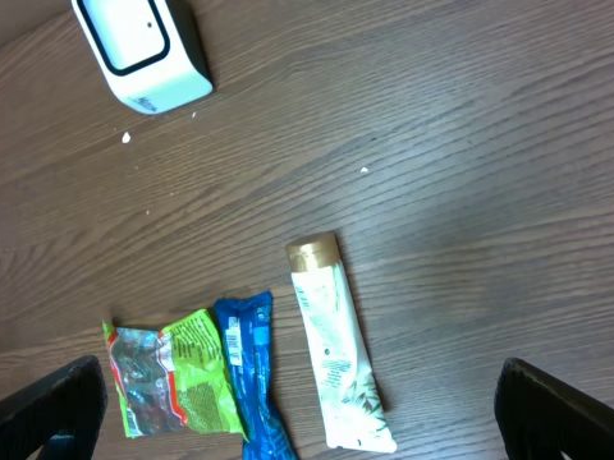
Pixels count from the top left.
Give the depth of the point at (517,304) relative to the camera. about 14.7 inches
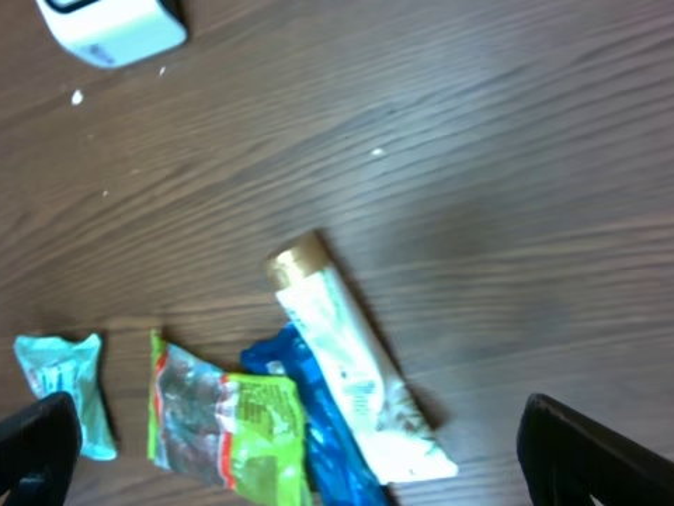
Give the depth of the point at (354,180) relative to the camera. about 14.0 inches
